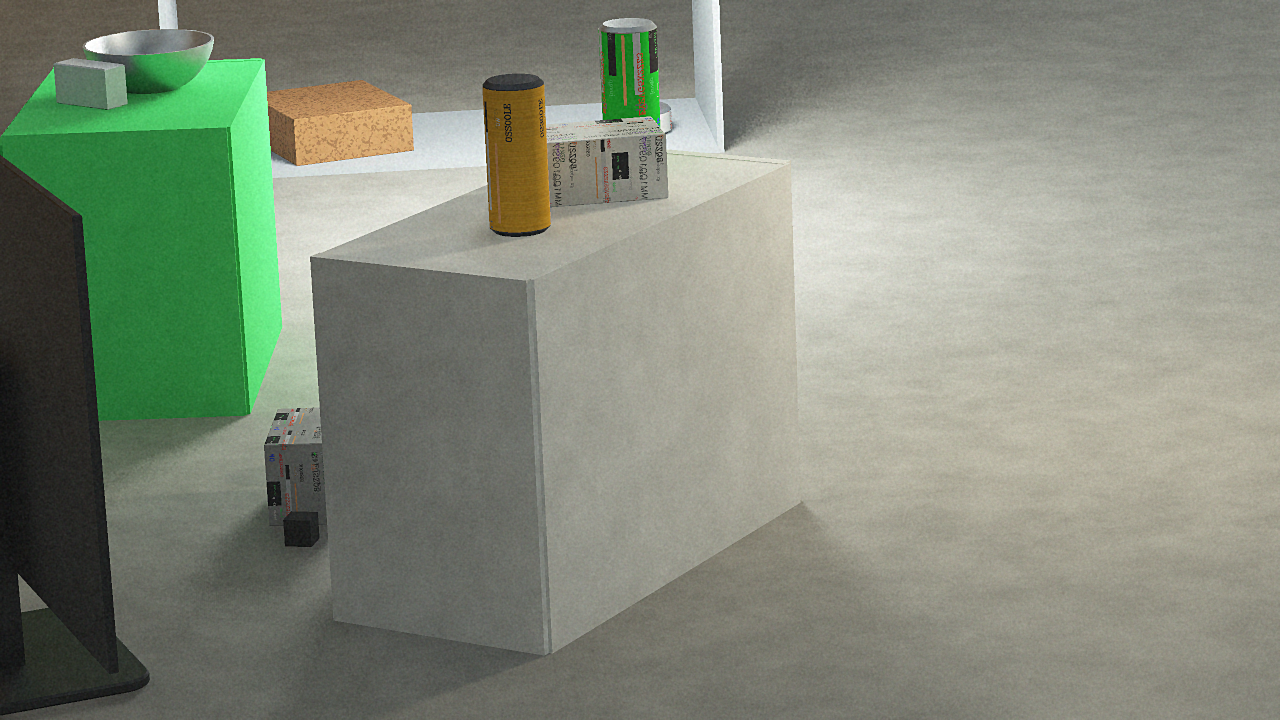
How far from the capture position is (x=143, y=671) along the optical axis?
3320 mm

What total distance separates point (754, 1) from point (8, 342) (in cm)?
304.5

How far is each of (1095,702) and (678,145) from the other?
2.07m

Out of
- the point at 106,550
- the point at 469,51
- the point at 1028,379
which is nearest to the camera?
the point at 106,550

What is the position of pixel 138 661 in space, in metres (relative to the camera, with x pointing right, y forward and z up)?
(-0.425, 3.344, -0.255)

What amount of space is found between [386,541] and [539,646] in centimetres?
16.8

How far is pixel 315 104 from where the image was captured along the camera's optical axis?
5.20 m

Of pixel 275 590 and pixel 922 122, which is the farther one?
pixel 922 122

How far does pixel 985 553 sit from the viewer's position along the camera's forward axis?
3558mm

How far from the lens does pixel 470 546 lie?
3.36 meters

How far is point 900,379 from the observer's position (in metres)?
4.11

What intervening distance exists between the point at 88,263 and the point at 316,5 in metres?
2.29

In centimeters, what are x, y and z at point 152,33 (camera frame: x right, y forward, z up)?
(-52.4, 424.7, 35.1)

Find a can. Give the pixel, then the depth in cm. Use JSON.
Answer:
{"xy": [629, 69], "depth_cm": 359.5}

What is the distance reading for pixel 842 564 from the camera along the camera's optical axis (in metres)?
3.54

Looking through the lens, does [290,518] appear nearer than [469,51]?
Yes

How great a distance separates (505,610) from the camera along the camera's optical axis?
3356 mm

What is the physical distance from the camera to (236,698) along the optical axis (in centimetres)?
327.8

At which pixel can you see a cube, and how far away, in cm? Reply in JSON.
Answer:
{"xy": [301, 529], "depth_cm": 364.9}
